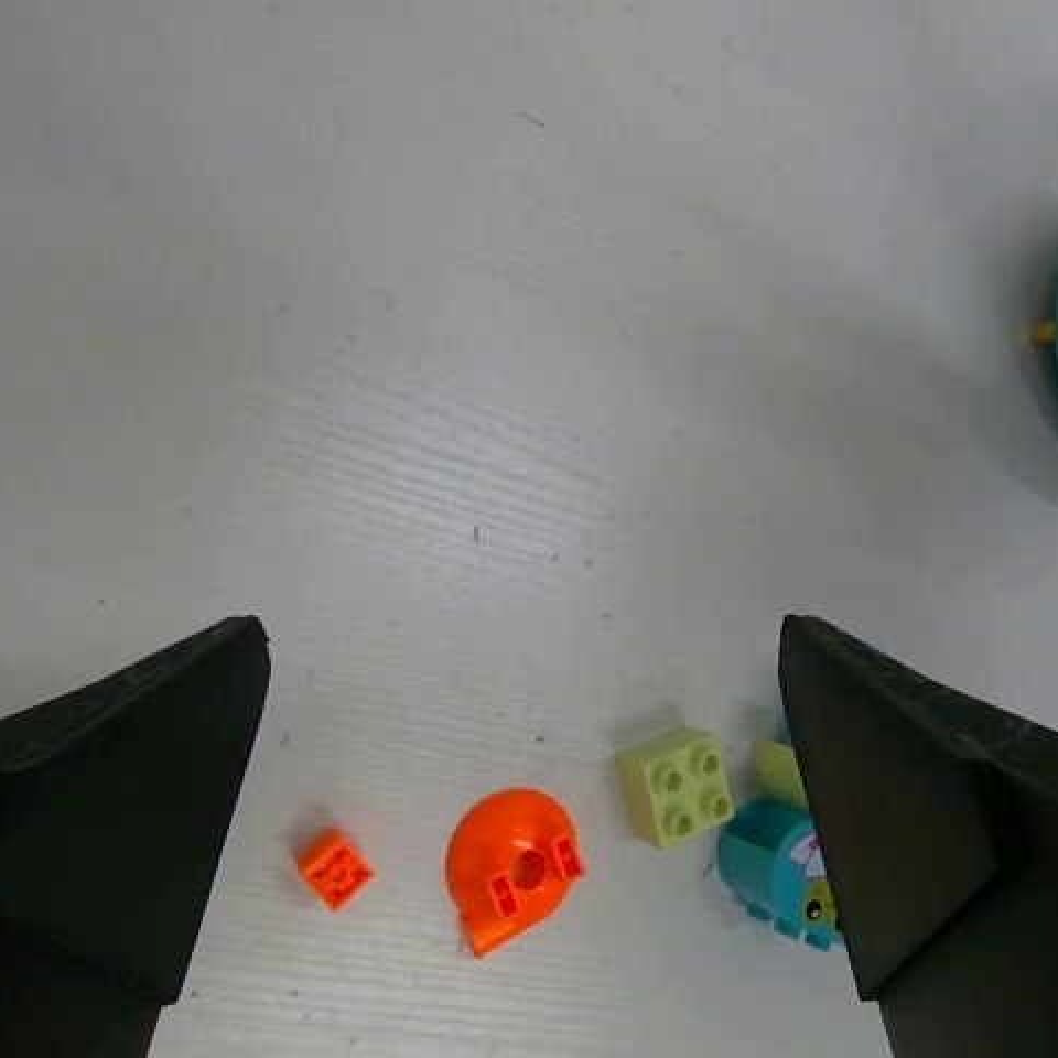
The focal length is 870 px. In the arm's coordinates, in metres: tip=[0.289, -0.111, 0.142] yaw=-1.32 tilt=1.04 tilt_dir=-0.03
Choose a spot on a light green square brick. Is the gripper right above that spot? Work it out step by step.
Light green square brick: at (673, 772)
Spot straight below the gripper: (348, 628)
Offset right in the picture ≈ 0.109 m
Offset up in the picture ≈ -0.051 m
Picture right, in the arm's axes = (cos(yaw), sin(yaw)) = (cos(-1.32), sin(-1.32)) = (0.248, -0.969)
Picture up, in the arm's axes = (-sin(yaw), cos(yaw)) = (0.969, 0.248)
Move = offset right * picture right + offset up * picture up = 0.109 * (0.248, -0.969) + (-0.051) * (0.969, 0.248) = (-0.022, -0.118) m
Goal = tip + move = (0.289, -0.111) + (-0.022, -0.118) = (0.267, -0.229) m
Length of the move = sqrt((-0.022)^2 + (-0.118)^2) = 0.120 m
Lined up (within 0.02 m)? 0.120 >= 0.02, so no
